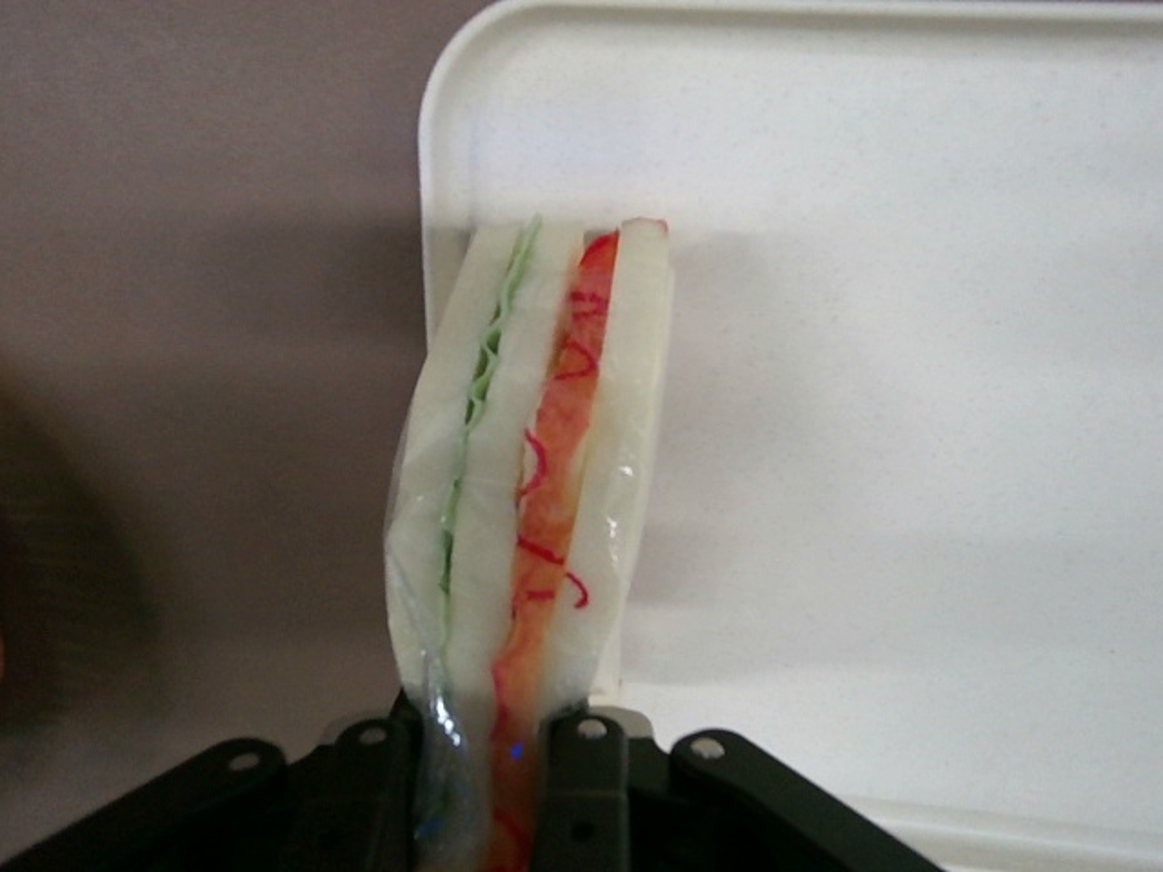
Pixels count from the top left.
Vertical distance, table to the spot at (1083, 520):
0.00 m.
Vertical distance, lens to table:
0.20 m.
